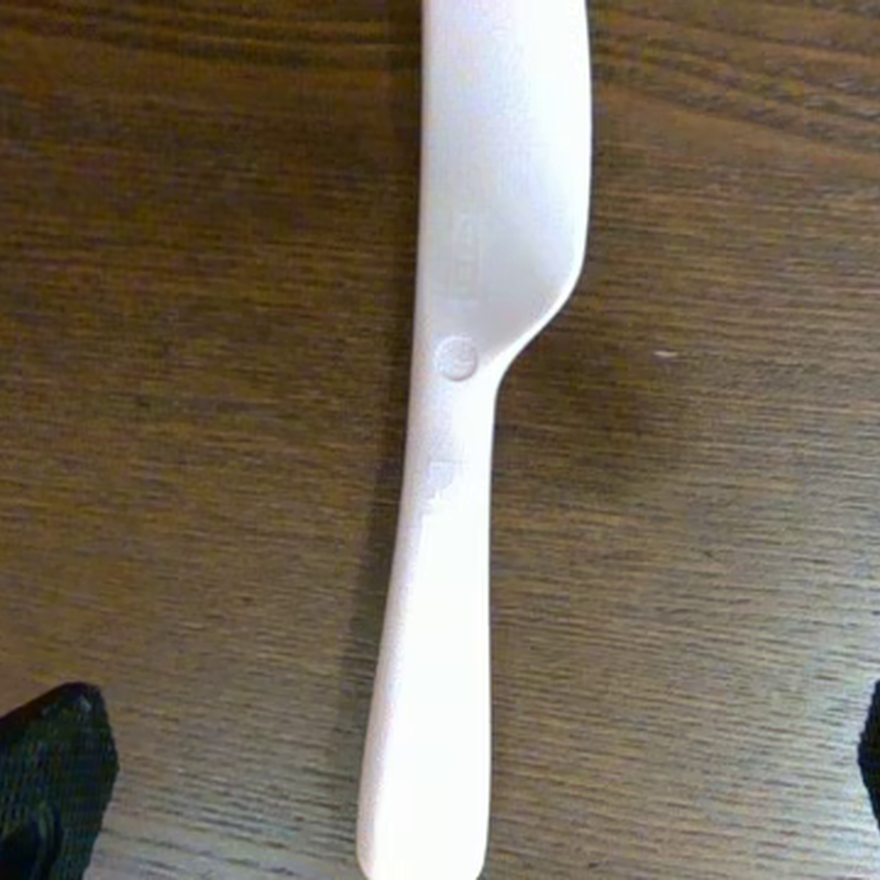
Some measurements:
Input: what correction lines the end effector up with the plastic utensil at [504, 108]? horizontal and vertical
No need to be exact.
Output: right: 0 cm, up: 7 cm
Input: What's the remaining forward stroke to the plastic utensil at [504, 108]? No need to be exact.
Output: 4 cm
